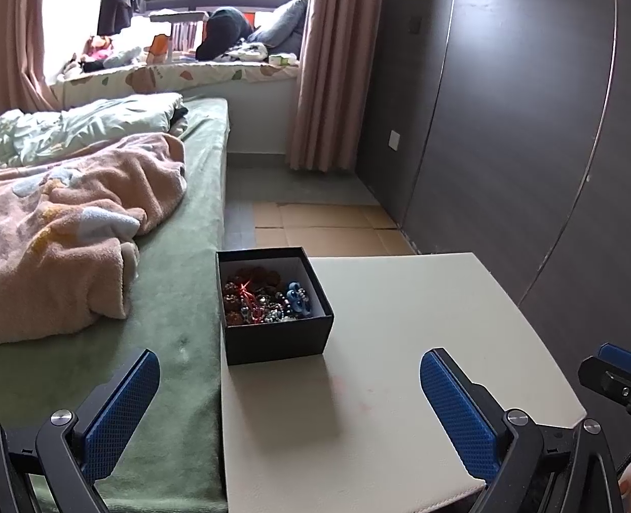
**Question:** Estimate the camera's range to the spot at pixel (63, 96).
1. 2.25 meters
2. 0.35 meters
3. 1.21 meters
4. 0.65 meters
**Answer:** 3

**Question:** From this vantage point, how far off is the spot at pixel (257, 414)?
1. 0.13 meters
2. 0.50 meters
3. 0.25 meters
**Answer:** 3

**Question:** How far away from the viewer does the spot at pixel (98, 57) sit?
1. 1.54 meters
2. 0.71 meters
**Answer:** 1

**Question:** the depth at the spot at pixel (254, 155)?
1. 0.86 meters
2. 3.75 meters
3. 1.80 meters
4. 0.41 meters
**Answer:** 3

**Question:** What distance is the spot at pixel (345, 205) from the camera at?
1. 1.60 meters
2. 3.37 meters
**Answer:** 1

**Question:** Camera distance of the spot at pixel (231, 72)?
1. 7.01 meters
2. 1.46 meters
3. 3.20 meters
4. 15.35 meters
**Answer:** 2

